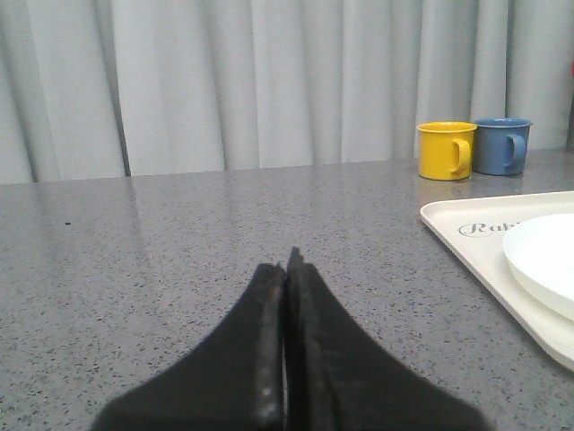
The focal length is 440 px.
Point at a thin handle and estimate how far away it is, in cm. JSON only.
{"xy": [463, 144], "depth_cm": 55.4}
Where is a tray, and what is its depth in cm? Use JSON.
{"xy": [471, 226], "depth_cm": 42.6}
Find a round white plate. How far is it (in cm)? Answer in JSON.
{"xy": [539, 246], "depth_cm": 36.1}
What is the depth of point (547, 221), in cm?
38.2
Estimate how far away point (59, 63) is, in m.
0.655
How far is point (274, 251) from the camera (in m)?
0.408
